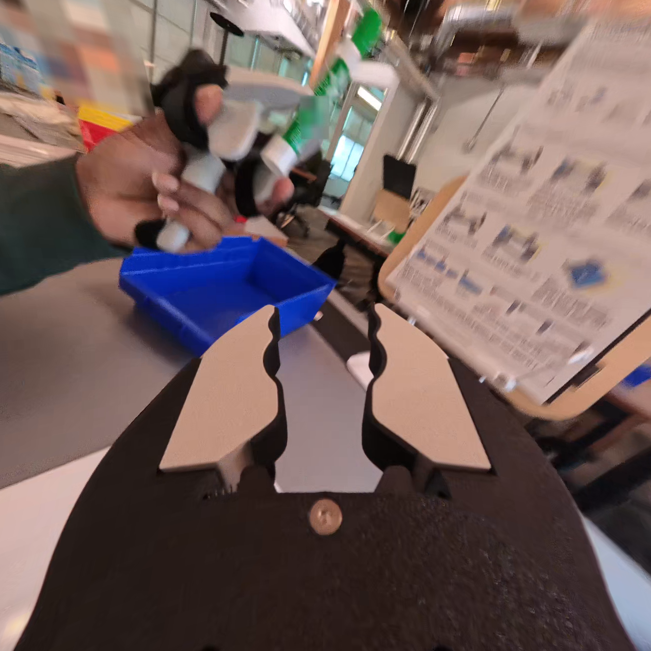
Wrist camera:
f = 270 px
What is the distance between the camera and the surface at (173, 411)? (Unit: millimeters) 74 millimeters
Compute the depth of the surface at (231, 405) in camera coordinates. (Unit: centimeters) 7.6 centimeters
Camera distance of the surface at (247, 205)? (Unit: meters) 0.226 meters
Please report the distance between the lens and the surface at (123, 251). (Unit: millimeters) 239 millimeters
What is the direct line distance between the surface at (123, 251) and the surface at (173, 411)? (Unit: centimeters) 23.0 centimeters
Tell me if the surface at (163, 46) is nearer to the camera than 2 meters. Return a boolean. false
